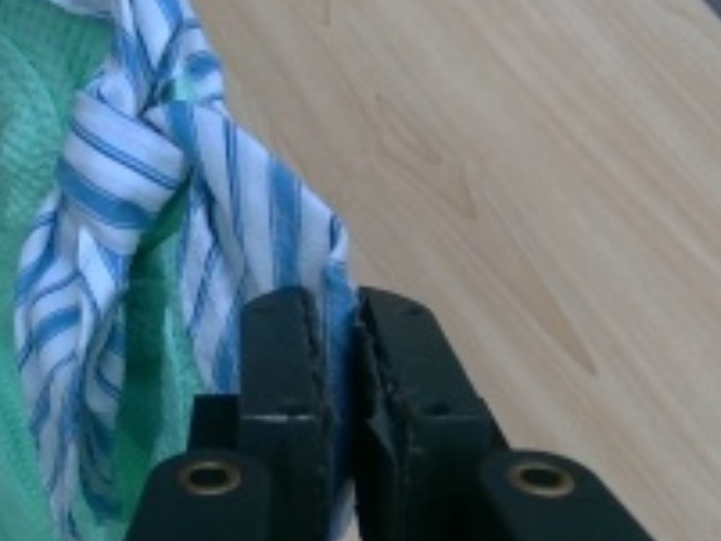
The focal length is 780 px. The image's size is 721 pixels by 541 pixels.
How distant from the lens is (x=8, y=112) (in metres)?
0.128

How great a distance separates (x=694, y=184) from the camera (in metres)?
0.344

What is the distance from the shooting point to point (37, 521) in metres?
0.197

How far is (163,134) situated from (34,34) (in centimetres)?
4.2

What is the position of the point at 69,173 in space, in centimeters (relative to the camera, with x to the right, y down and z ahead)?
(-3.7, -1.2, 9.7)

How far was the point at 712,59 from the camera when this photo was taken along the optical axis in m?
0.383

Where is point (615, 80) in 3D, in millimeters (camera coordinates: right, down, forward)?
(109, -82, 358)

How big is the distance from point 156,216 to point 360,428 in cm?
3.9

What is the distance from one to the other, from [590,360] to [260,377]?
234 mm

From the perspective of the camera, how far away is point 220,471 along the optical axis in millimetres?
68

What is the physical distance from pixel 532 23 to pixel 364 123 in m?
0.105

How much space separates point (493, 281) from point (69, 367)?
8.50 inches

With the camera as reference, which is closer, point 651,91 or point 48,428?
point 48,428

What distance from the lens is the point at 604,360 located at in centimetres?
29.2

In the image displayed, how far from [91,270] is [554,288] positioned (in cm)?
22.8

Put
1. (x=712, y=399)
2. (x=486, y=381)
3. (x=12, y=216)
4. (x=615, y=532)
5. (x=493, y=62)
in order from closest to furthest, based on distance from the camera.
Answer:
(x=615, y=532) → (x=12, y=216) → (x=486, y=381) → (x=712, y=399) → (x=493, y=62)

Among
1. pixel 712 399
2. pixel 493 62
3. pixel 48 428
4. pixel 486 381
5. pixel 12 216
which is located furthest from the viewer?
pixel 493 62

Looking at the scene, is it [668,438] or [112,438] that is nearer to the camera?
[112,438]

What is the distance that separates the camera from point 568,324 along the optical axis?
29.4 cm

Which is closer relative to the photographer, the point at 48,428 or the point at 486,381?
the point at 48,428

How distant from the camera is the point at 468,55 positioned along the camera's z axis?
0.337m

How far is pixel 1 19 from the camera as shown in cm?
12.5

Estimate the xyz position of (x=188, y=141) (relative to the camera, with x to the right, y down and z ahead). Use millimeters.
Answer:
(-22, -16, 96)
